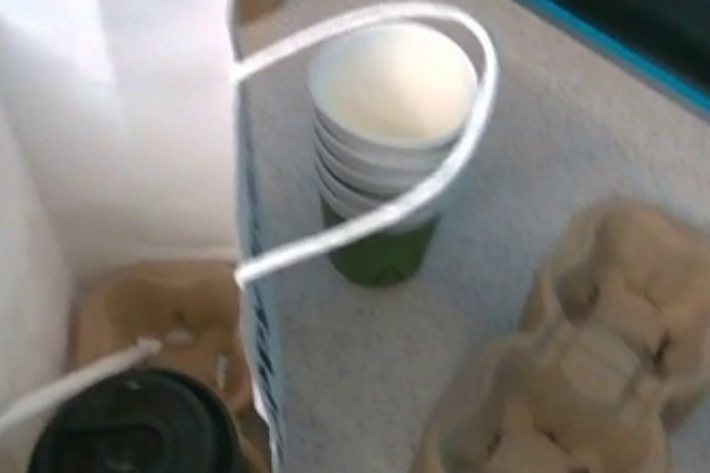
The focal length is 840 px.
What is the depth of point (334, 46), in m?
0.448
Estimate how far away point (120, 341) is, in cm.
49.1
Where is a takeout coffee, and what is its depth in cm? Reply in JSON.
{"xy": [137, 446], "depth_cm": 34.3}
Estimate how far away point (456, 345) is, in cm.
53.0
